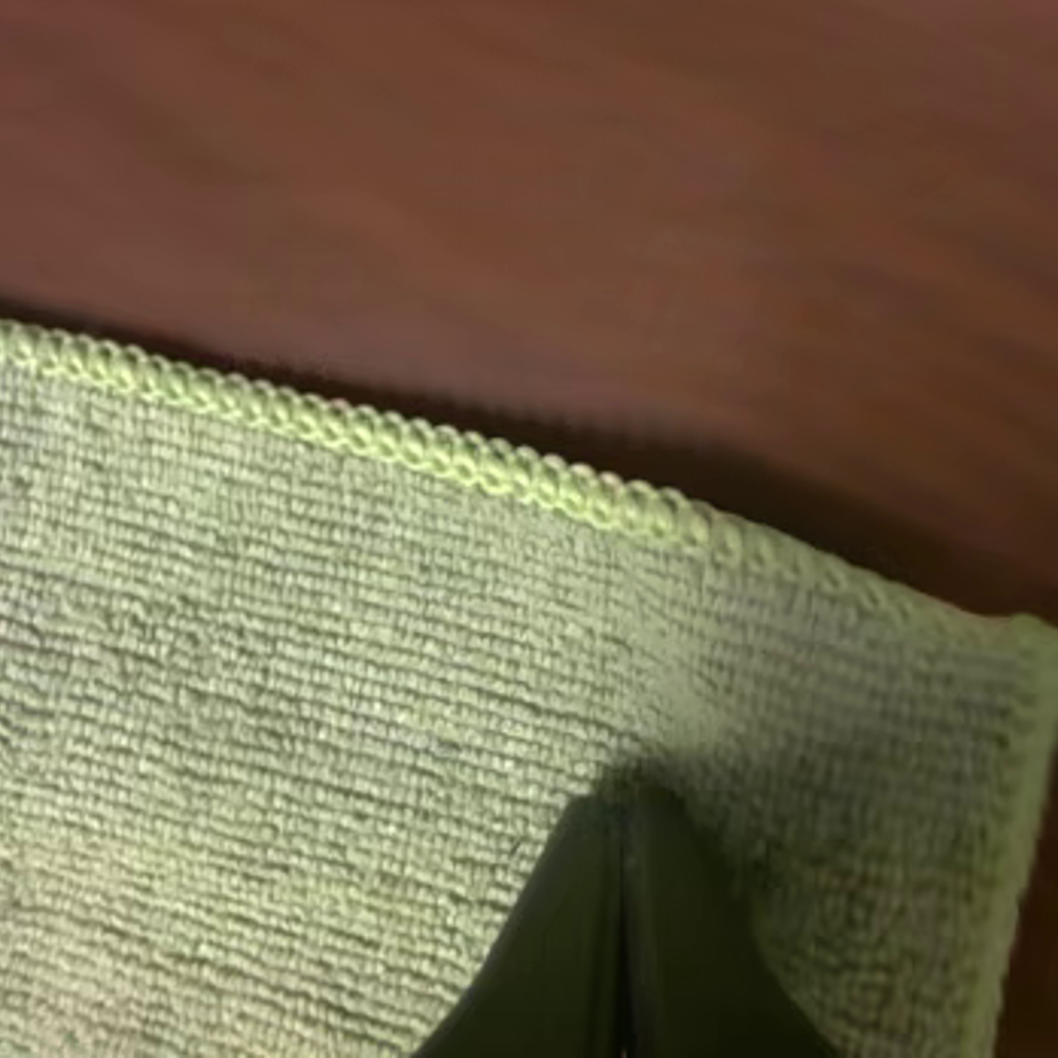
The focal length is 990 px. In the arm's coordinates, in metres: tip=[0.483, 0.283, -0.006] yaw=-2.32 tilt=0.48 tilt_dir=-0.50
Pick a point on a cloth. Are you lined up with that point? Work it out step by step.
Cloth: pixel (165, 652)
Spot straight below the gripper: (611, 862)
Error right in the picture ≈ -0.047 m
Error up in the picture ≈ 0.020 m
Picture right, in the arm's axes = (cos(yaw), sin(yaw)) = (cos(-2.32), sin(-2.32)) = (-0.681, -0.732)
Picture up, in the arm's axes = (-sin(yaw), cos(yaw)) = (0.732, -0.681)
Move = error right × picture right + error up × picture up = -0.047 × (-0.681, -0.732) + 0.020 × (0.732, -0.681) = (0.047, 0.021) m
Goal = tip + move = (0.483, 0.283) + (0.047, 0.021) = (0.530, 0.304) m
Length of the move = √(0.047² + 0.021²) = 0.051 m
Lined up (within 0.02 m)? 0.051 ≥ 0.02, so no
